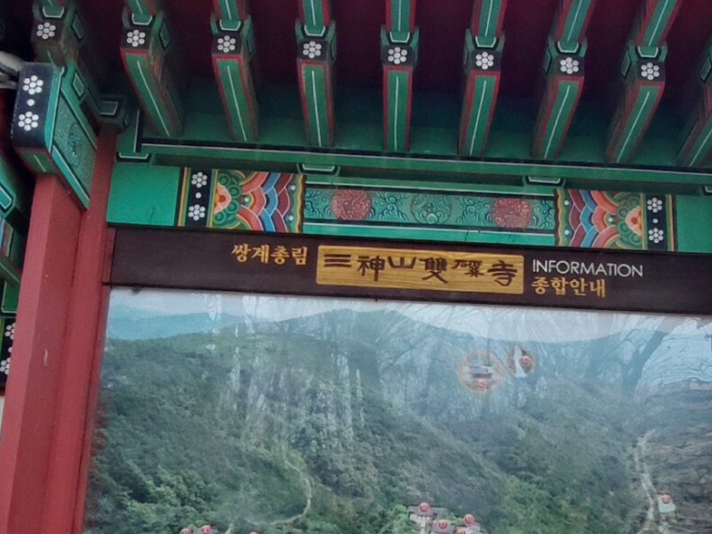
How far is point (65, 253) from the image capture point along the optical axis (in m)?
3.65

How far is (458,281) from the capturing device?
3833 millimetres

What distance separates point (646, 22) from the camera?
3.23 metres

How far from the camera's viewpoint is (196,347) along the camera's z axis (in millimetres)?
3815

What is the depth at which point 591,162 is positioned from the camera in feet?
12.7

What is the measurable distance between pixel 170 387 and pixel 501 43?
174cm

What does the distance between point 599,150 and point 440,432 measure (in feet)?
4.26

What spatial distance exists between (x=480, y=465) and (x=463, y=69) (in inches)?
58.9

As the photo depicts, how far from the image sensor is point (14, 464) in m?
3.18

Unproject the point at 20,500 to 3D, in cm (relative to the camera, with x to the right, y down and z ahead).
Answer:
(-105, 76, 321)

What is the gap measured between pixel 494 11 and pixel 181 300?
1596 millimetres

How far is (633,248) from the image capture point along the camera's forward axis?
3786mm

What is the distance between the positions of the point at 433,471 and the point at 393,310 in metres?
0.65

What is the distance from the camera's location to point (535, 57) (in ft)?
12.2

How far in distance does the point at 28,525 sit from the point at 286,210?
1472 millimetres

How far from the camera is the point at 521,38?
11.9 feet

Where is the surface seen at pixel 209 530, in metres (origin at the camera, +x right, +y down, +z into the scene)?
(-0.52, 0.98, 3.61)

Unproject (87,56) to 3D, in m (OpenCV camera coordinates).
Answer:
(-0.95, -0.75, 3.79)
